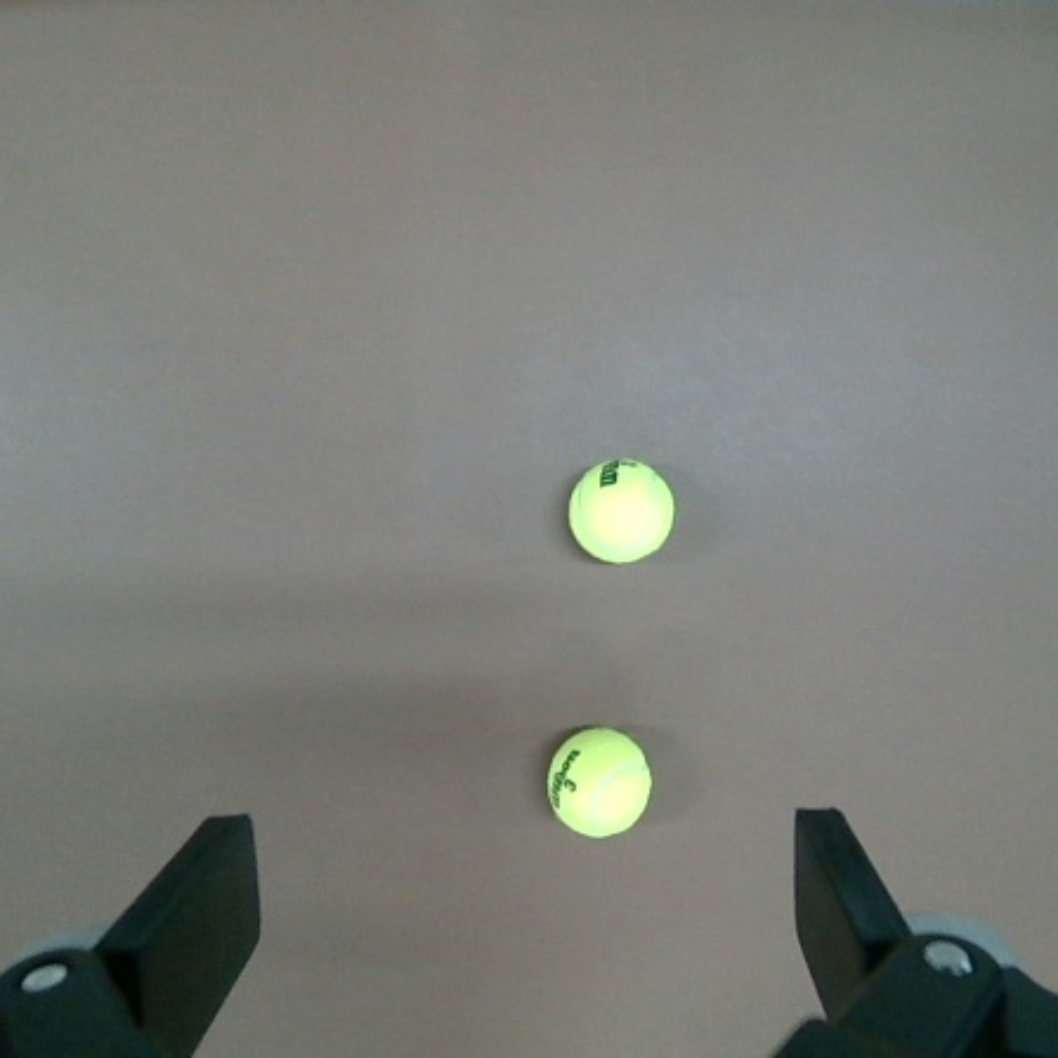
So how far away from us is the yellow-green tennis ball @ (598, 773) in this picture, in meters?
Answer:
0.575 m
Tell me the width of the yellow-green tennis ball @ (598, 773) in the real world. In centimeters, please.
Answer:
6.5 cm
